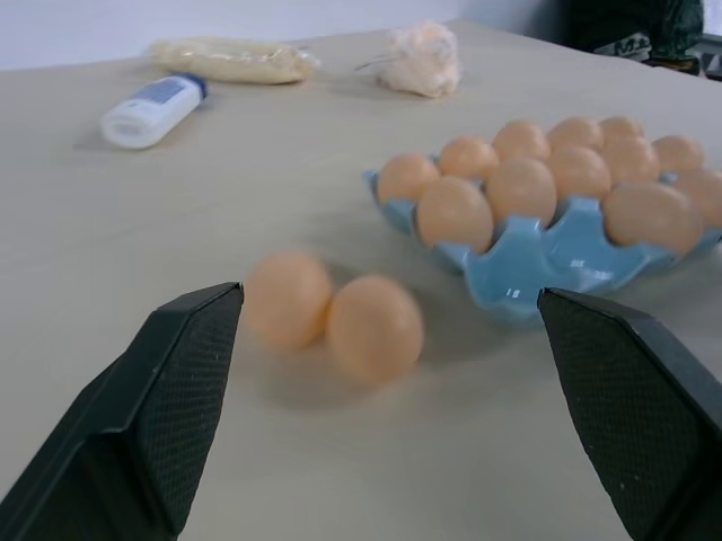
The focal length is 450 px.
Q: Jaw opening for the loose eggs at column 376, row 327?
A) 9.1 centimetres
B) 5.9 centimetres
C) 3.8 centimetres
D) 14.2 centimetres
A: C
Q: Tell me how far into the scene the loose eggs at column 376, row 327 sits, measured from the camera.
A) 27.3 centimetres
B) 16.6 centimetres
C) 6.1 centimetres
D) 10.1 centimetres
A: B
